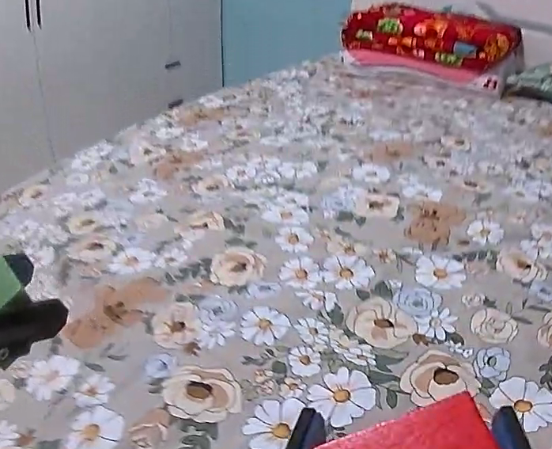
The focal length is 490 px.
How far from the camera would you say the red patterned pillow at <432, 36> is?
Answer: 160cm.
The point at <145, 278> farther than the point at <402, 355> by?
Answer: 18cm.
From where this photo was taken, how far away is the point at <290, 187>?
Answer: 97cm.
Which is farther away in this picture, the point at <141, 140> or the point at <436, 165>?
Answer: The point at <141, 140>.
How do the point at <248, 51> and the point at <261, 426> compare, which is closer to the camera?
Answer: The point at <261, 426>.
